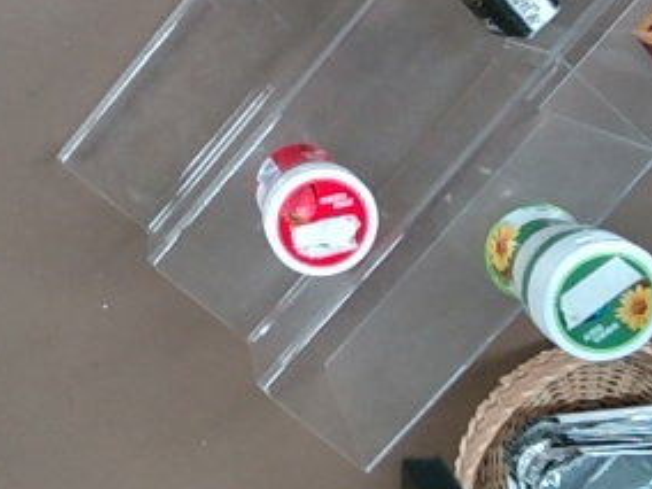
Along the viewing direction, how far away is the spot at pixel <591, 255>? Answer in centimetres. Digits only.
39.5
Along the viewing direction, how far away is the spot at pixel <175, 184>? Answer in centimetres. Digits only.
59.1
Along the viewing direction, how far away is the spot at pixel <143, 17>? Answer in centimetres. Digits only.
56.1
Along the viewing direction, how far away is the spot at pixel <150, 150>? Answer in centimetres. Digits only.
58.4
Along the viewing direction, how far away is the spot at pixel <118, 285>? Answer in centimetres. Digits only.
60.7
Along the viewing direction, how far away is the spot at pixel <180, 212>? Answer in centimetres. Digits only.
59.0
